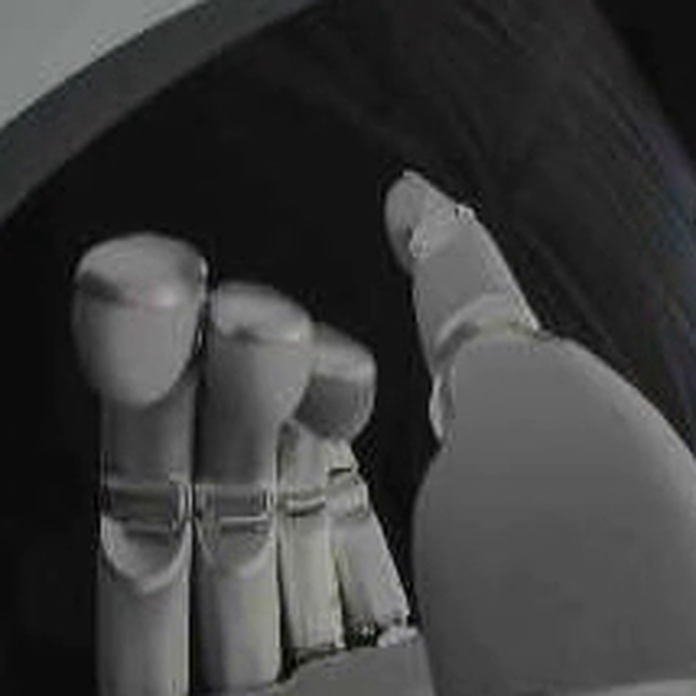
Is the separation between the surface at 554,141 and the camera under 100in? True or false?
True
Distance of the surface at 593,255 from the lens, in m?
Approx. 1.126m
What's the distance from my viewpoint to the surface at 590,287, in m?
Approx. 1.058m
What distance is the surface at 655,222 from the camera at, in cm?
Approx. 151.3cm
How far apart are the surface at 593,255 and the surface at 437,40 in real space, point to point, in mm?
Approx. 659mm
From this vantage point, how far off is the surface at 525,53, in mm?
Approx. 1367mm
